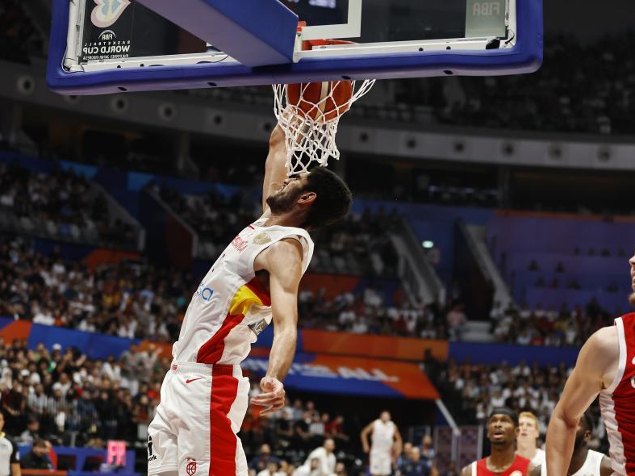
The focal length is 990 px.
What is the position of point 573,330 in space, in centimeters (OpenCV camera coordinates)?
(737, 266, 2823)

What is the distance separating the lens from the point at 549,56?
35.7 m

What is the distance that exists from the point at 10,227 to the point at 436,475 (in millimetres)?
12236

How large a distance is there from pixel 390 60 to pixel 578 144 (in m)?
28.7

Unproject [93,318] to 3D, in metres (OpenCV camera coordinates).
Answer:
(-4.82, 1.73, 21.38)

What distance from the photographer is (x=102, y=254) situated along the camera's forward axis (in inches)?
1040

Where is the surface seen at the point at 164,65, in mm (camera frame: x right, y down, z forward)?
(-851, -957, 5500)

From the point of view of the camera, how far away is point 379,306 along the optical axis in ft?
93.3

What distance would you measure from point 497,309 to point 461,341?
322 centimetres

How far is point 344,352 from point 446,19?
21.5 m

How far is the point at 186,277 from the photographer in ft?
90.5

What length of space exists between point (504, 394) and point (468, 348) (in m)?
2.82

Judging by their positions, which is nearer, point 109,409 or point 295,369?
point 109,409

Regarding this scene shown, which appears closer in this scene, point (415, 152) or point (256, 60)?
point (256, 60)

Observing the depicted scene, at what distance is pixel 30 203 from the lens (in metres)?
25.1

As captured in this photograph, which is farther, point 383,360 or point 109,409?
point 383,360

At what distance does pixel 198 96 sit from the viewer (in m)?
31.0

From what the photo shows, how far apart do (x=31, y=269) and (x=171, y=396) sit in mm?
18388

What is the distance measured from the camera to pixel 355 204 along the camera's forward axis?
3207 centimetres

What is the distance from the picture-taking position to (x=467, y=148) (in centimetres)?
3257

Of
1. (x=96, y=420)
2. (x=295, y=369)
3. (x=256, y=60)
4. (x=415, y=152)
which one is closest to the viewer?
(x=256, y=60)

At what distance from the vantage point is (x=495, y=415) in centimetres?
741

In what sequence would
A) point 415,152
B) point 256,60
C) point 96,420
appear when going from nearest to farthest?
1. point 256,60
2. point 96,420
3. point 415,152
